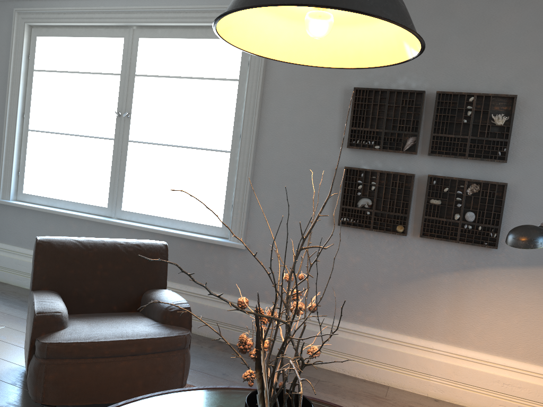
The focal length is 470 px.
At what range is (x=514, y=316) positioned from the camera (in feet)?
9.66

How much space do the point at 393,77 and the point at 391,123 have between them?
0.32 m

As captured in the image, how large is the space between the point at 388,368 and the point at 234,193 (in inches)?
65.4

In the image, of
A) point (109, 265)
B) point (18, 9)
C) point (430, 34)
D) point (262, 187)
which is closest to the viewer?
point (109, 265)

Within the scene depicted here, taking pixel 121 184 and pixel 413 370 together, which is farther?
pixel 121 184

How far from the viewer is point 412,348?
10.3 ft

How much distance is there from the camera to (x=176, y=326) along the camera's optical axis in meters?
2.56

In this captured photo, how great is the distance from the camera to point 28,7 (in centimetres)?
435

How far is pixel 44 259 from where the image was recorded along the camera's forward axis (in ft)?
8.96

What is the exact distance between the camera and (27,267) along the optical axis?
14.2 ft

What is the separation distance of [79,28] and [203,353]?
3.03 metres

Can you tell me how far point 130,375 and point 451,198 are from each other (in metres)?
2.18

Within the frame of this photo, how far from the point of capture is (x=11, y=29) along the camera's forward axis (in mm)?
4371

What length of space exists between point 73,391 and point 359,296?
1901 mm

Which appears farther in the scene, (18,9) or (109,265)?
(18,9)

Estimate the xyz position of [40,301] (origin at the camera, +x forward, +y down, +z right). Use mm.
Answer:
(2386, 515, -1175)

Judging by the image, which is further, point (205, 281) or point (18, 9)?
point (18, 9)

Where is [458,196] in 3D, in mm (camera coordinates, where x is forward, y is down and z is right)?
(3028, -26, 1207)

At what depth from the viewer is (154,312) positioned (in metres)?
2.68

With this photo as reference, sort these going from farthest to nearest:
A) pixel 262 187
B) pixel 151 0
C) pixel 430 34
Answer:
pixel 151 0 → pixel 262 187 → pixel 430 34

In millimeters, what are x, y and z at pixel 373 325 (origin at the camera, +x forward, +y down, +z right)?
(3256, 867, 707)

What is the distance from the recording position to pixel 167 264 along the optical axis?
10.1 ft

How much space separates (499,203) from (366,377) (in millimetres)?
1457
